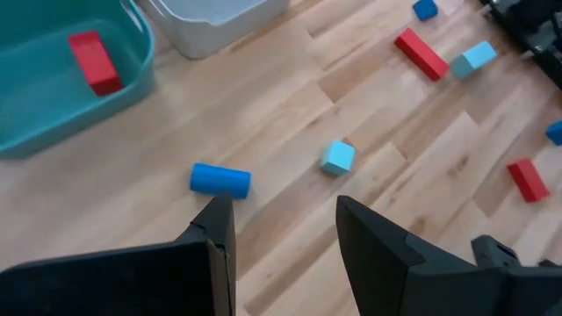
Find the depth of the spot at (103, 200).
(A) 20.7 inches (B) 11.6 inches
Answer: (B)
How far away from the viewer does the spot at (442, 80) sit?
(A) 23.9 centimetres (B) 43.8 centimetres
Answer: (B)
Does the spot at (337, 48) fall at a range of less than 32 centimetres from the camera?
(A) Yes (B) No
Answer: (B)
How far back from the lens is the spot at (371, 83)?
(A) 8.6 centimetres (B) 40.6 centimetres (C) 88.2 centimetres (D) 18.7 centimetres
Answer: (B)
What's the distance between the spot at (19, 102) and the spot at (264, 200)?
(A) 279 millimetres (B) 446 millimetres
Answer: (A)
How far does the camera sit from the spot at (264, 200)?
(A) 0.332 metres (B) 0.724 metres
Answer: (A)
